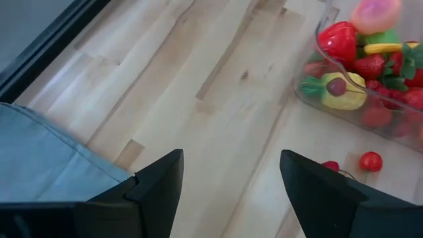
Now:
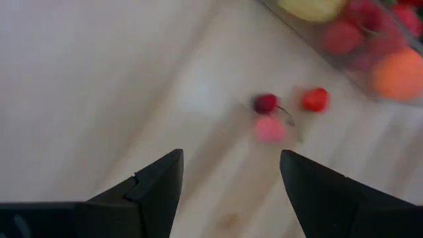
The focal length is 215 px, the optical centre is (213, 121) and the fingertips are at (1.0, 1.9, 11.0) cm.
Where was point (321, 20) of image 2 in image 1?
[357, 108]
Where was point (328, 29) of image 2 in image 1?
[364, 112]
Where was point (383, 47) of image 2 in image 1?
[414, 117]
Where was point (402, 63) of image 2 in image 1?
out of view
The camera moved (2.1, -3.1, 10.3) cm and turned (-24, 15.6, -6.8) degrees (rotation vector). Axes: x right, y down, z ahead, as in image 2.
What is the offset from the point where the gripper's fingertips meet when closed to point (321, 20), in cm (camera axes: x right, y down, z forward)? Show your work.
Same point in image 1: (357, 108)
Lens distortion: small
With the camera's turn undone = (357, 108) rotated by (24, -15.6, 6.8) degrees = (298, 32)
Disparity in x = 298 - 321 = -23 px
Pixels from centre = 298 - 213 = 85 px
Depth = (focal length * move right - pixels from centre * move ahead) / disparity = (215 * 2.1 - 85 * 10.3) / (-23) = (451.5 - 875.5) / (-23) = -424 / (-23) = 18.4 cm
Right of the camera: about 9.4 cm
Down from the camera: about -8.8 cm
Offset = (right, down, depth) - fingertips = (9.4, -8.8, 18.4) - (1.0, 1.9, 11.0) = (8.4, -10.7, 7.4) cm
Between the fingers? no
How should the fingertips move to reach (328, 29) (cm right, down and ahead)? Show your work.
Same point in image 1: (364, 112)
Lens distortion: small
With the camera's turn undone = (364, 112) rotated by (24, -15.6, 6.8) degrees = (303, 37)
Disparity in x = 303 - 328 = -25 px
Pixels from centre = 303 - 213 = 90 px
Depth = (focal length * move right - pixels from centre * move ahead) / disparity = (215 * 2.1 - 90 * 10.3) / (-25) = (451.5 - 927) / (-25) = -475.5 / (-25) = 19.0 cm
Right of the camera: about 10.3 cm
Down from the camera: about -8.2 cm
Offset = (right, down, depth) - fingertips = (10.3, -8.2, 19.0) - (1.0, 1.9, 11.0) = (9.3, -10.1, 8.0) cm
Between the fingers? no
